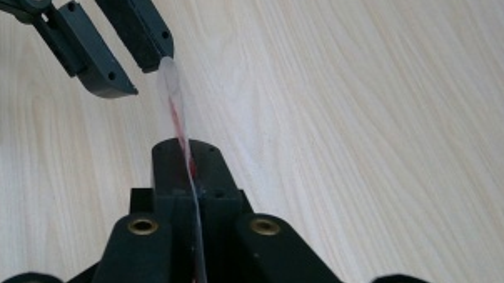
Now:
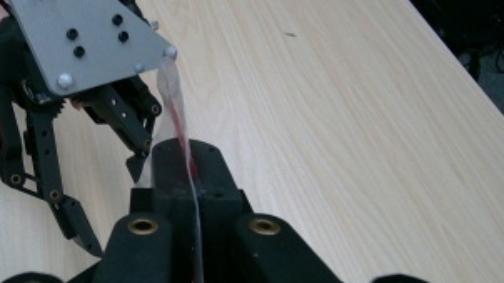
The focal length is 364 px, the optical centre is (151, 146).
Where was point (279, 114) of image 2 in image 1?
[309, 71]
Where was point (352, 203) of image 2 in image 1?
[394, 183]
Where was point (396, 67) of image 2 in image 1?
[457, 9]
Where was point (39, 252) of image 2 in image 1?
[15, 245]
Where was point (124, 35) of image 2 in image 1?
moved
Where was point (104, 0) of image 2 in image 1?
moved
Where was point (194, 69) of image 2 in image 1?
[205, 13]
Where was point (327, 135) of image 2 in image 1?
[367, 98]
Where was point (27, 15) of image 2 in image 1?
moved
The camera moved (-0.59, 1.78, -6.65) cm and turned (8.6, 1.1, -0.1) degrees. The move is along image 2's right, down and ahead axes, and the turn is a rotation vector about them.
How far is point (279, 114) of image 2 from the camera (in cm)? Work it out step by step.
In image 1: (309, 71)
Lens distortion: small
With the camera's turn undone = (309, 71) rotated by (-8.6, -1.1, 0.1) degrees = (298, 127)
Parallax in x = 298 - 279 = 19 px
Pixels from centre = 298 - 151 = 147 px
Depth = (focal length * move right - pixels from centre * move ahead) / parallax = (364 * (-0.59) - 147 * (-6.65)) / 19 = (-214.76 - (-977.55)) / 19 = 762.79 / 19 = 40.1 cm
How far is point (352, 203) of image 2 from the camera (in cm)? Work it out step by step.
In image 1: (394, 183)
Lens distortion: small
With the camera's turn undone = (394, 183) rotated by (-8.6, -1.1, 0.1) degrees = (390, 239)
Parallax in x = 390 - 352 = 38 px
Pixels from centre = 390 - 151 = 239 px
Depth = (focal length * move right - pixels from centre * move ahead) / parallax = (364 * (-0.59) - 239 * (-6.65)) / 38 = (-214.76 - (-1589.35)) / 38 = 1374.59 / 38 = 36.2 cm
